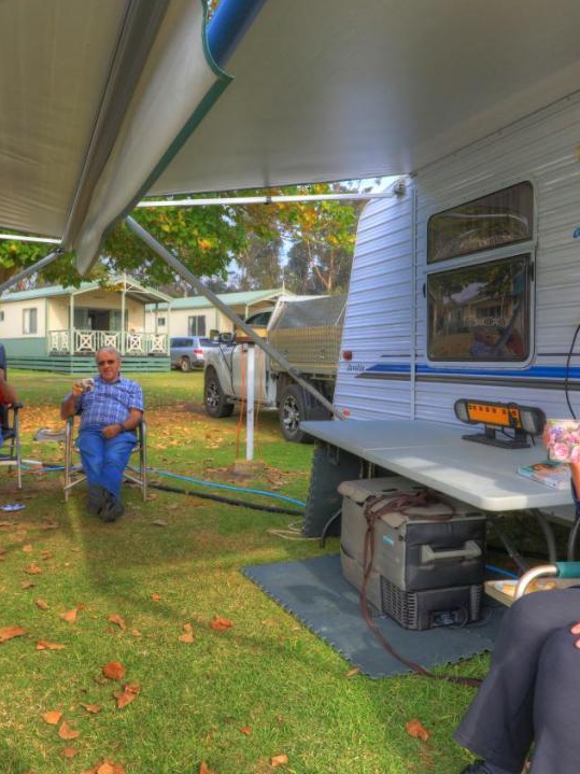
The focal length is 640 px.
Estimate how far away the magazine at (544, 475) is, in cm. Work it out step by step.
Endpoints: (517, 471), (570, 478)
Real size ≈ 20.1 cm
Size in pixels = sqrt((570 - 517)^2 + (478 - 471)^2) = 53 px
Depth = focal length * real size / size in pixels = 640 * 20.1 / 53 = 242.7 cm
